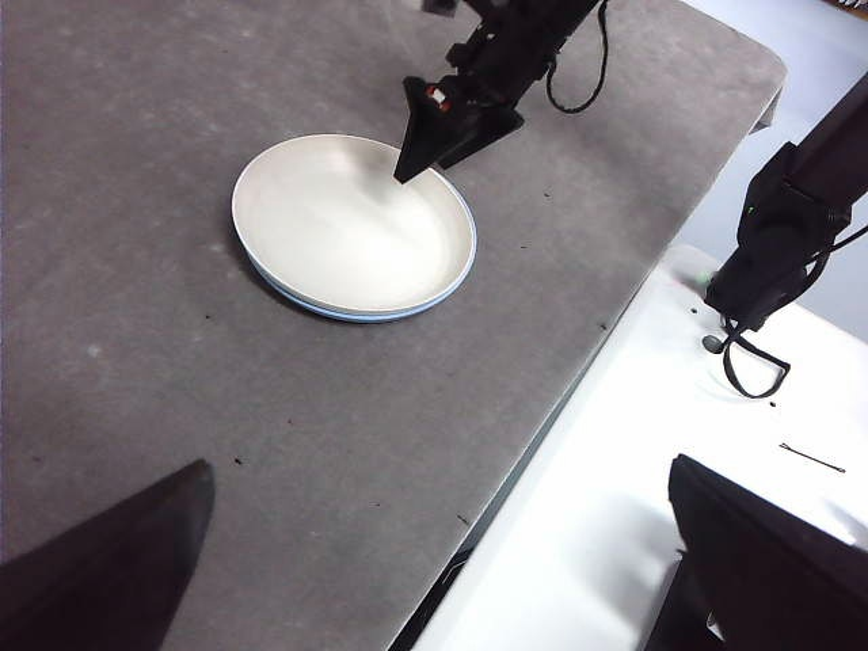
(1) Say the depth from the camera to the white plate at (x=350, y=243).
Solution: 53.5 centimeters
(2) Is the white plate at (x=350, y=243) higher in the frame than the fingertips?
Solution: yes
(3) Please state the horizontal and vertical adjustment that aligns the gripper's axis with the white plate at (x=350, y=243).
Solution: 8.3 centimeters left, 4.9 centimeters down
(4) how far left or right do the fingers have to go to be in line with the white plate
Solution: 8.3 centimeters left
